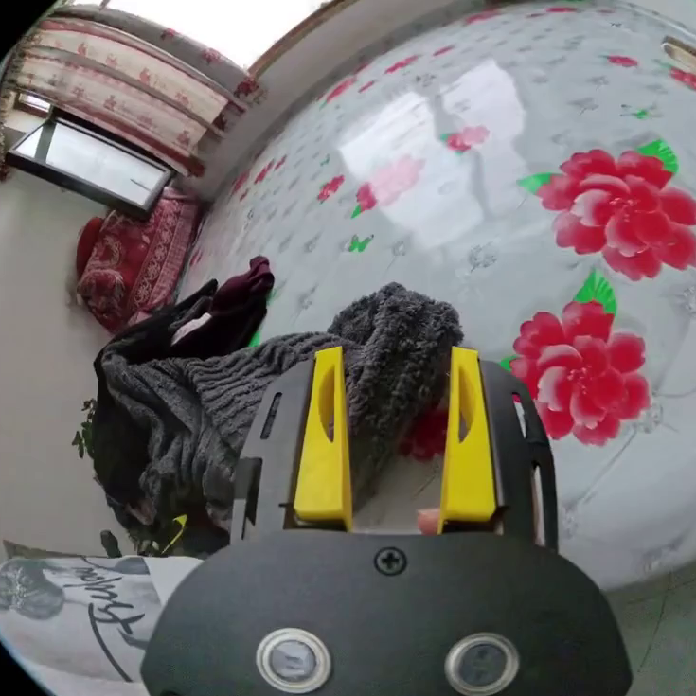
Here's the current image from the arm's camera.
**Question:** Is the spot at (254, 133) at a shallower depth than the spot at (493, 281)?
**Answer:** No

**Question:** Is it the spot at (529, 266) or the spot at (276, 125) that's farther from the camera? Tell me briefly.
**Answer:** I think the spot at (276, 125).

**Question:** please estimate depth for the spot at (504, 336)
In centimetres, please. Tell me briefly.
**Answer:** I'd say 21.7 cm.

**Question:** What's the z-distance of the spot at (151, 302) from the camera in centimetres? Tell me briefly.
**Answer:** Its depth is about 147.7 cm.

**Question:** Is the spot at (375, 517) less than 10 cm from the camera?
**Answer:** No

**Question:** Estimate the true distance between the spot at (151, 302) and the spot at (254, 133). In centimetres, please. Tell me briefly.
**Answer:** My estimate is 127.8 cm.

